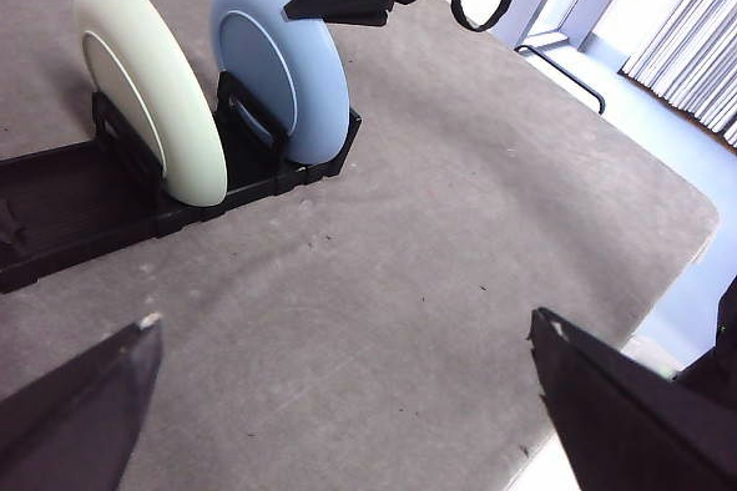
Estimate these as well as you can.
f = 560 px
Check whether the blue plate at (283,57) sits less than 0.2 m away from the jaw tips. No
